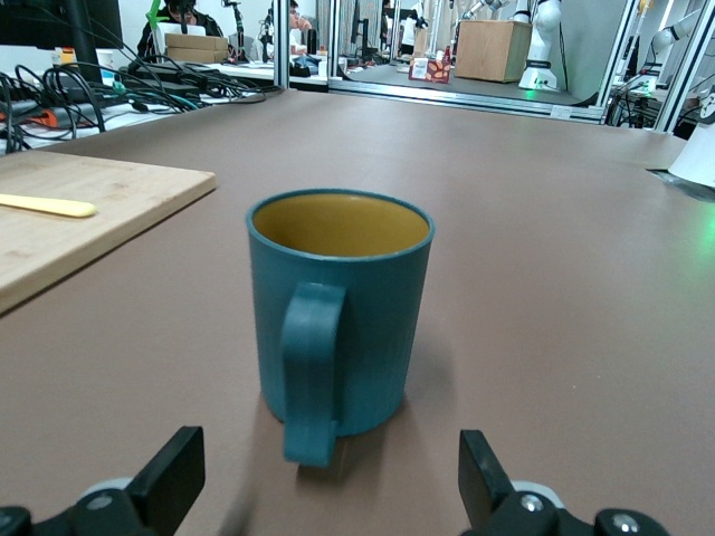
Query: to reach the cup at <339, 315> the gripper should move how much each direction in its frame
Options: right: 3mm, then up: 49mm, then back: 14mm | right: 3mm, then down: 49mm, then back: 14mm
Result: right: 3mm, then up: 49mm, then back: 14mm
